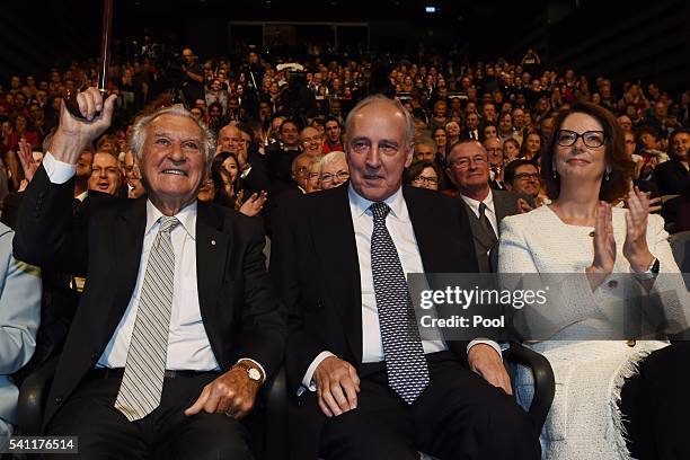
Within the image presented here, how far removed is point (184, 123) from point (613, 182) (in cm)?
139

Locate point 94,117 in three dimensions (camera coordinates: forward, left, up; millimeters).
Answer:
(1795, 625, 279)

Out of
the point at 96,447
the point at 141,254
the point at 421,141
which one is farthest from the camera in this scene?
the point at 421,141

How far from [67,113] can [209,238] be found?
52 cm

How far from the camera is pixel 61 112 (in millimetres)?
1807

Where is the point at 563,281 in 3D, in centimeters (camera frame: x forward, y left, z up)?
(214, -65, -15)

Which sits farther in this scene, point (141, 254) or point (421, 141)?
point (421, 141)

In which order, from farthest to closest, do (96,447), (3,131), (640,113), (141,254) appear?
(640,113) → (3,131) → (141,254) → (96,447)

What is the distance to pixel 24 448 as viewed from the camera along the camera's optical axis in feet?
5.48

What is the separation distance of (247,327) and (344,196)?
0.50 m

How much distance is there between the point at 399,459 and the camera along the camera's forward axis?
1689 millimetres

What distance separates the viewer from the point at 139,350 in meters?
1.87

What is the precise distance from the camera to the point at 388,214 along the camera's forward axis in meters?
2.22

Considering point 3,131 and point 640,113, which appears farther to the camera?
point 640,113

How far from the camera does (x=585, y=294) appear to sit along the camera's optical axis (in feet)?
6.89

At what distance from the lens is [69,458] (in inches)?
63.6

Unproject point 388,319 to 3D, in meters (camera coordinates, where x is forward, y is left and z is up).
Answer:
(2.00, -0.12, -0.25)

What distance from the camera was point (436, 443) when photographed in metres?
1.84

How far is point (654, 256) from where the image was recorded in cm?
211

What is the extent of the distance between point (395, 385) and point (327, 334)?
240mm

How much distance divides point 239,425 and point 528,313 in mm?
921

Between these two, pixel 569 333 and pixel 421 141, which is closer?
pixel 569 333

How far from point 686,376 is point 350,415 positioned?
0.84 meters
